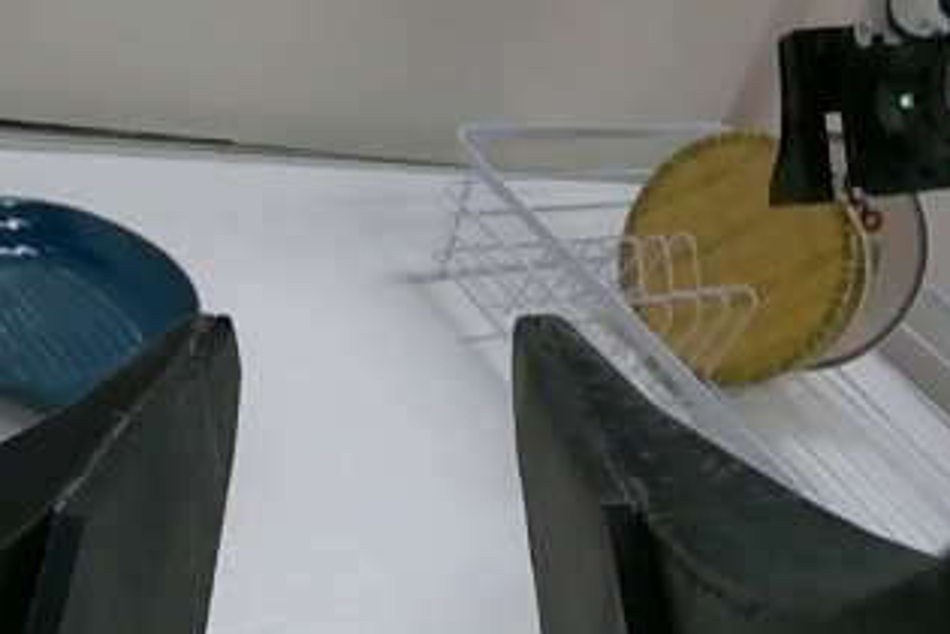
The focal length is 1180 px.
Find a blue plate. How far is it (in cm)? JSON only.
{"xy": [40, 294], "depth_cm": 65.7}
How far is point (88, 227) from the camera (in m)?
0.70
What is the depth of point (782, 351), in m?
0.82
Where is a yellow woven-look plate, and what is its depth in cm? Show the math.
Position in the image: (704, 230)
Edges: (655, 173), (828, 346)
Span in pixels = √((828 − 655)² + (346 − 173)²) = 245 px
True span ≈ 17.0 cm
Depth = focal length × true span / span in pixels = 1180 × 17.0 / 245 = 81.9 cm
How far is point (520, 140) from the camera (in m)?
1.06
